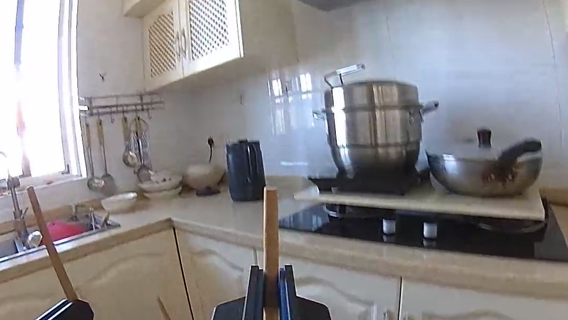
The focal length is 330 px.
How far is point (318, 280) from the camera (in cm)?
73.8
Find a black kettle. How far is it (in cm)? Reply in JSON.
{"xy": [246, 176], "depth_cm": 121.2}
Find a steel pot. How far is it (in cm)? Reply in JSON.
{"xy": [478, 171], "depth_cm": 58.1}
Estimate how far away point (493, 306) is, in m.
0.471
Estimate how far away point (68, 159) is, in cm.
128.7
